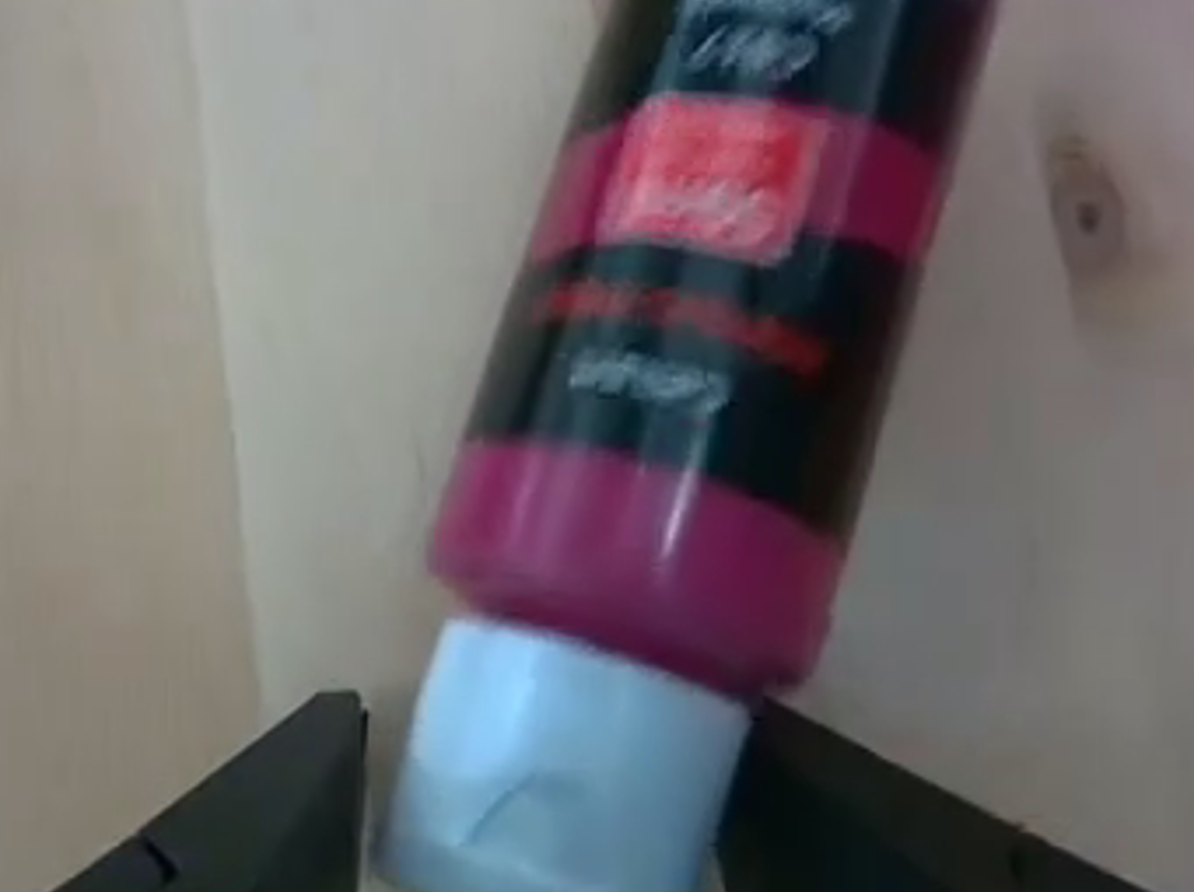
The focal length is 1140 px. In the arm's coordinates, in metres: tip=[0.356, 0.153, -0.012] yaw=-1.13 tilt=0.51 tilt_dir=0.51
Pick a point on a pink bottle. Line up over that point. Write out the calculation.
Pink bottle: pixel (744, 351)
Where the gripper would land: (541, 733)
Gap right in the picture ~ 0.014 m
Gap up in the picture ~ 0.027 m
Picture right, in the arm's axes = (cos(yaw), sin(yaw)) = (cos(-1.13), sin(-1.13)) = (0.427, -0.904)
Picture up, in the arm's axes = (-sin(yaw), cos(yaw)) = (0.904, 0.427)
Move = gap right * picture right + gap up * picture up = 0.014 * (0.427, -0.904) + 0.027 * (0.904, 0.427) = (0.030, -0.001) m
Target = tip + move = (0.356, 0.153) + (0.030, -0.001) = (0.386, 0.152) m
Length of the move = sqrt(0.030**2 + (-0.001)**2) = 0.030 m
Already lined up (within 0.02 m)? 0.030 >= 0.02, so no
